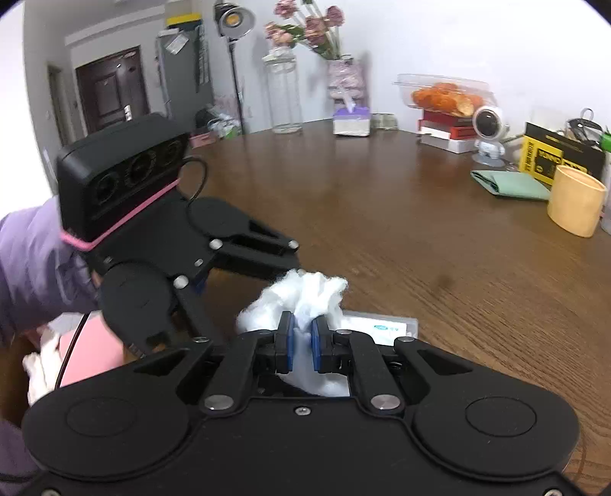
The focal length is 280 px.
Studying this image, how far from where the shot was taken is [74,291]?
0.653ft

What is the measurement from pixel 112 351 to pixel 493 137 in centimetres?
90.4

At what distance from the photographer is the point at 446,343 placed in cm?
17.8

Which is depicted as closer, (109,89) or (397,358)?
(397,358)

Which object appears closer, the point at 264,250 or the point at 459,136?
the point at 264,250

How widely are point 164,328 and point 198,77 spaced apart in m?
3.108

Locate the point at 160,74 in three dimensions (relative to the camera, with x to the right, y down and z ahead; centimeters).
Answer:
(-143.9, -183.4, 223.5)

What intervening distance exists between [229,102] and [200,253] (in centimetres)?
235.3

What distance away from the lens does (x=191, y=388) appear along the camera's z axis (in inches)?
2.68

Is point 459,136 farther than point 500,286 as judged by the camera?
Yes

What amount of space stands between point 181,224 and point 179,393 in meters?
0.134

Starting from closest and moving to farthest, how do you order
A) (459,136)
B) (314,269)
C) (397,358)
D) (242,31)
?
(397,358), (314,269), (459,136), (242,31)

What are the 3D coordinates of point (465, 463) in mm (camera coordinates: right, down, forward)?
(27, 35, 31)

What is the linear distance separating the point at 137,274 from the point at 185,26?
3.255m

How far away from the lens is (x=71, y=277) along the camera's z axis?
193 mm

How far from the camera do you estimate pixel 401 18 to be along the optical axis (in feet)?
1.923

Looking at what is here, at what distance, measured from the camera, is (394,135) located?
722mm

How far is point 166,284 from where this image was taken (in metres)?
0.140

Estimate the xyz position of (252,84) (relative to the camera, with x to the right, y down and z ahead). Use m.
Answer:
(-0.323, -1.132, 1.653)

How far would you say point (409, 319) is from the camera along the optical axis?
17.9 centimetres

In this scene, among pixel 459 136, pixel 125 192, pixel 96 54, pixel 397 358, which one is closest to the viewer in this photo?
pixel 397 358

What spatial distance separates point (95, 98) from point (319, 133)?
164.59 inches

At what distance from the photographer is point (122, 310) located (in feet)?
0.386
